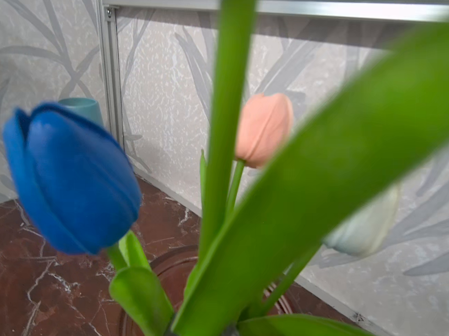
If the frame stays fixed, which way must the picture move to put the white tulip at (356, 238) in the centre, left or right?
Left
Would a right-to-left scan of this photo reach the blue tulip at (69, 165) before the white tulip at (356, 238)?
No
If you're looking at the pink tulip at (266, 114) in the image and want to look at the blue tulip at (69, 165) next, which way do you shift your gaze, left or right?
Left
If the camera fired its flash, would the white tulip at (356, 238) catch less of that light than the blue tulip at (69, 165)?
Yes
